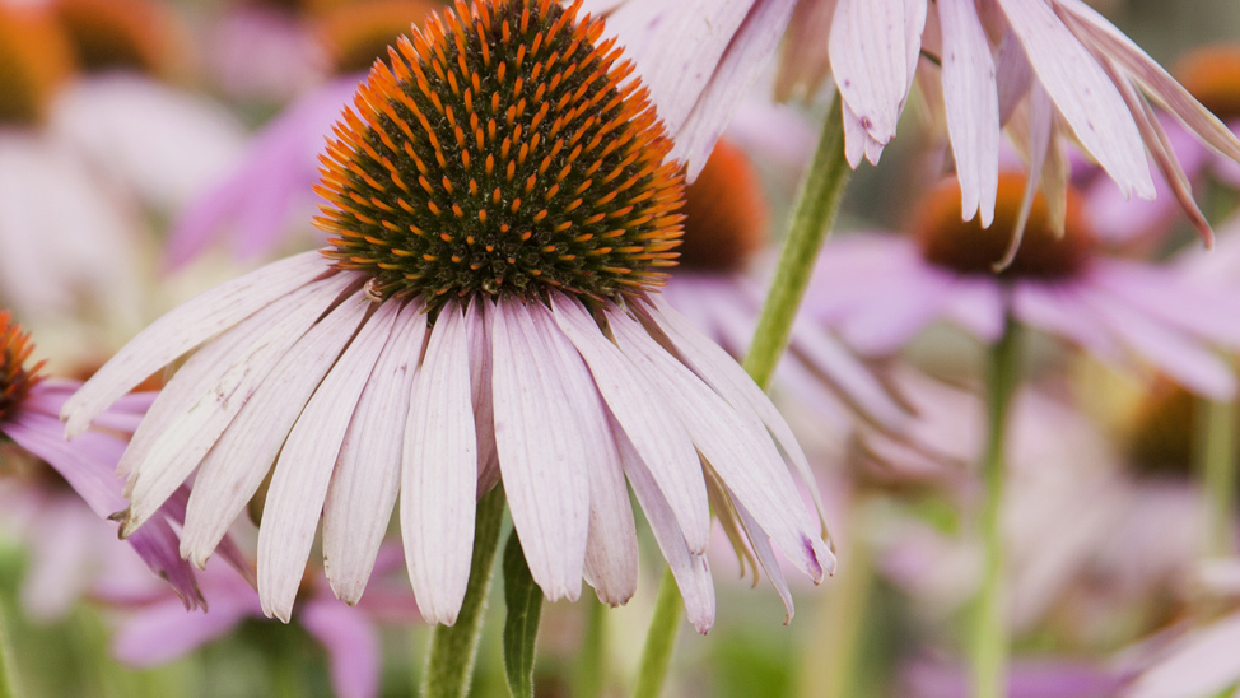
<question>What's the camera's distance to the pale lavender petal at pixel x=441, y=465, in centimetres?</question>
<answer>Around 19.4cm.</answer>
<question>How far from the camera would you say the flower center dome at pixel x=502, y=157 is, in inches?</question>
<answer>Around 8.5in.</answer>
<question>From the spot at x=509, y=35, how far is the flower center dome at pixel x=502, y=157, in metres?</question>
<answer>Around 0.013m.</answer>
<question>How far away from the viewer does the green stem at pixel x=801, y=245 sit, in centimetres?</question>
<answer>Around 22.6cm.</answer>
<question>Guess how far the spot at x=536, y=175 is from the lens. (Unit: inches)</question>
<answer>Around 8.4in.</answer>
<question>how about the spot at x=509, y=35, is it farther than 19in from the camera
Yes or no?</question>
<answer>No.</answer>
